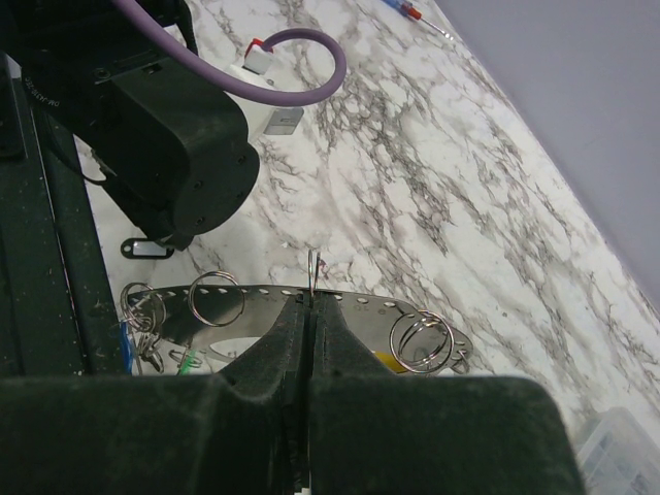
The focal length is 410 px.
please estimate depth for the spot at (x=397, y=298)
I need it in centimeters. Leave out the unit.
46.5
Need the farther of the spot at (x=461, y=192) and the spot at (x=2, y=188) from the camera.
spot at (x=461, y=192)
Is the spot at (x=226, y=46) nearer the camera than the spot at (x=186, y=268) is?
No.
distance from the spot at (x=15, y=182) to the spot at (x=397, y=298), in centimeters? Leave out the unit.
40.5
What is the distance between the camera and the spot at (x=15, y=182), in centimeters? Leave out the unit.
38.2
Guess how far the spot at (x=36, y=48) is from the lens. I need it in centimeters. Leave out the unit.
17.1
